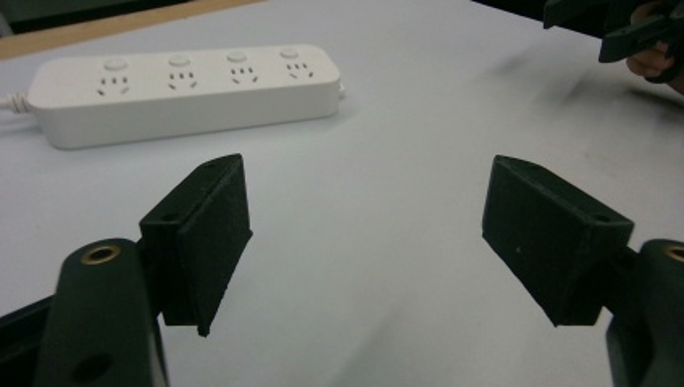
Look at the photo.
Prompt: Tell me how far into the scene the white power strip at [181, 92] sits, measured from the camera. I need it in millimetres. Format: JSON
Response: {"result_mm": 234}

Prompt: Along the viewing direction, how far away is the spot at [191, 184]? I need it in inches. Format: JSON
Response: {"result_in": 3}

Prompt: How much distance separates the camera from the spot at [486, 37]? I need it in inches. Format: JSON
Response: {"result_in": 18}

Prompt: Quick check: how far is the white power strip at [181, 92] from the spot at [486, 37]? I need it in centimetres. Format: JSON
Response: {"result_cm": 39}

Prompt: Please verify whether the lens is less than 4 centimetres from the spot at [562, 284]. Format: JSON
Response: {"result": false}

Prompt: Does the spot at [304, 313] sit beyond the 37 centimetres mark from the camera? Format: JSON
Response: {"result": false}

